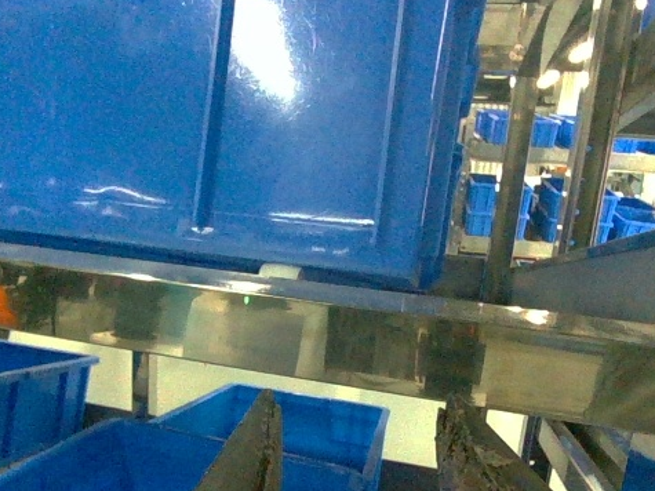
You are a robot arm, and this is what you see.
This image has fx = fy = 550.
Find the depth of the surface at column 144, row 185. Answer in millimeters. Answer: 325 millimeters or so.
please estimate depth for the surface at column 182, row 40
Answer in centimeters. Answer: About 32.1 centimeters.
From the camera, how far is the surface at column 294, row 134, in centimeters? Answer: Somewhere near 30.9 centimeters.
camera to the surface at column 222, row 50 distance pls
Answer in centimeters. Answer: Roughly 31.4 centimeters.
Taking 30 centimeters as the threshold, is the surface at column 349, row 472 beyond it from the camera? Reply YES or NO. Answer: YES
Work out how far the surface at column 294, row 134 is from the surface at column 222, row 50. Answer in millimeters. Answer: ~63 millimeters
